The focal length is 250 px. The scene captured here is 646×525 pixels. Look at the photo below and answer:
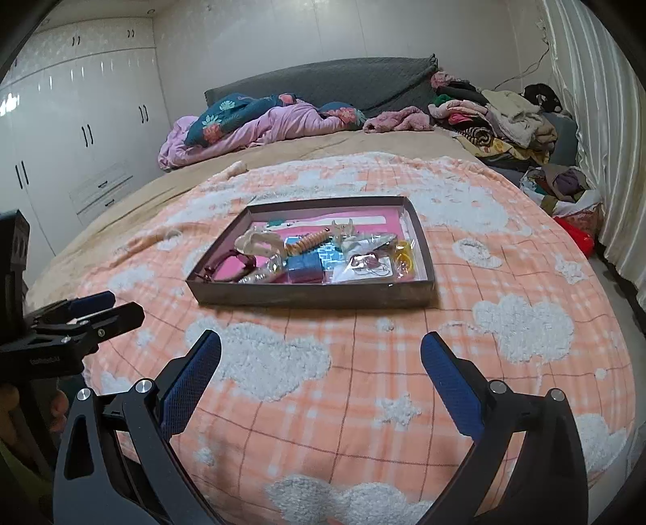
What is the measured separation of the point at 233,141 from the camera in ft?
4.642

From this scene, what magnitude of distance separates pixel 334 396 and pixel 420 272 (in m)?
0.175

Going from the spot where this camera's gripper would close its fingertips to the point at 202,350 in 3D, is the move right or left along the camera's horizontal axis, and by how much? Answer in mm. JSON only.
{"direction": "left", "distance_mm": 52}

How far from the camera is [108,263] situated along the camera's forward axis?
453 mm

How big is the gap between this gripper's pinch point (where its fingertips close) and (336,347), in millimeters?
120

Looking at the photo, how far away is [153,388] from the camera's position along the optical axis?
0.062 meters

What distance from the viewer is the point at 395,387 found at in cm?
19.2

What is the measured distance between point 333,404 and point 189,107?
3.075m

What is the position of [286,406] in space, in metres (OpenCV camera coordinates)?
(-0.031, 0.126, 0.194)

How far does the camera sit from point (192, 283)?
0.287 m

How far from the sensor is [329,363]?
0.743 feet

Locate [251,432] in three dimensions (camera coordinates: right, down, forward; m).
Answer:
(-0.061, 0.146, 0.175)

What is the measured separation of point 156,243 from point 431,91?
2120mm

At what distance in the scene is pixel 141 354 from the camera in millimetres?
249

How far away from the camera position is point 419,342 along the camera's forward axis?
22.3cm

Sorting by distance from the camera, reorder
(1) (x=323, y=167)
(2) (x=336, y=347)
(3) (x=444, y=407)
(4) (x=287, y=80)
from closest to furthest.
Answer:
(3) (x=444, y=407)
(2) (x=336, y=347)
(1) (x=323, y=167)
(4) (x=287, y=80)

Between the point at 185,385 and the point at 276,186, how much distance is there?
63.8cm

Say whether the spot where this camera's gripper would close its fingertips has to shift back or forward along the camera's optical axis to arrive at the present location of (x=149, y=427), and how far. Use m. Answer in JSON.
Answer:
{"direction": "back", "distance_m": 0.083}

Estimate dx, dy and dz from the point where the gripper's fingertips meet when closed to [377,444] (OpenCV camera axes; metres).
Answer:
(0.044, 0.105, 0.026)

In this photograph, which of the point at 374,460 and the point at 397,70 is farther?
the point at 397,70

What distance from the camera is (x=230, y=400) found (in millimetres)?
202

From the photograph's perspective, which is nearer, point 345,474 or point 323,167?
point 345,474

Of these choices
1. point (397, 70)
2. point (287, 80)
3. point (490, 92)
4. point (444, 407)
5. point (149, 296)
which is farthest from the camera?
point (287, 80)

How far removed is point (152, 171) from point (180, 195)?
2.014m

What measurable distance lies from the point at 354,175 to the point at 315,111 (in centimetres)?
108.2

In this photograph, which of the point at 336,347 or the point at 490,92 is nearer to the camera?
the point at 336,347

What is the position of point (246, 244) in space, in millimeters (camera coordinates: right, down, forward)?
(-95, -28, 310)
